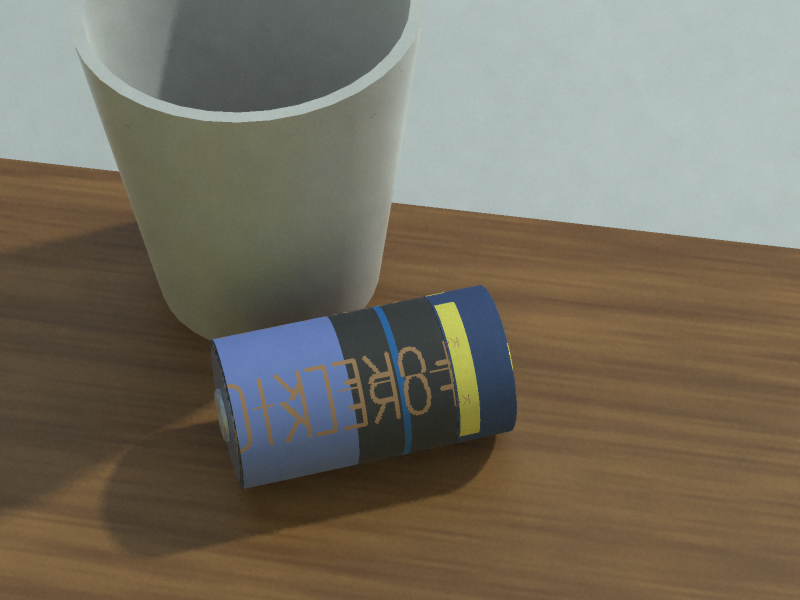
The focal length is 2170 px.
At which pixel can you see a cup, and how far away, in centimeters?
[254, 177], 45.0 centimeters

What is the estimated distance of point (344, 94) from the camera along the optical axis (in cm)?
44.1

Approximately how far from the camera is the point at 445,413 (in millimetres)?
462

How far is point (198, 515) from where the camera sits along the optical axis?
1.542ft

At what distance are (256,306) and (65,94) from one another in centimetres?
11.1

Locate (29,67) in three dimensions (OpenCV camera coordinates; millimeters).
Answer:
(-98, -62, 574)

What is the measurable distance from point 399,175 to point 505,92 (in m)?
0.04

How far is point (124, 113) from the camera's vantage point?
0.45 m

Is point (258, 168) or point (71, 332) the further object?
point (71, 332)

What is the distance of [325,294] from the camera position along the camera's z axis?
49.1 cm

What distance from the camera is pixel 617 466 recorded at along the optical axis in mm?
477

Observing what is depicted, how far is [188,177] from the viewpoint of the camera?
453 mm

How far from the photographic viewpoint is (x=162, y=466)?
479mm

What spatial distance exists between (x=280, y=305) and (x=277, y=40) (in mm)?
65

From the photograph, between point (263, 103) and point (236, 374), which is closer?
point (236, 374)

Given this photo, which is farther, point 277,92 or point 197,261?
point 277,92

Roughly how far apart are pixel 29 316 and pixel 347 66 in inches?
3.76

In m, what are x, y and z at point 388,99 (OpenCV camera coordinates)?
(-0.002, -0.042, 0.454)
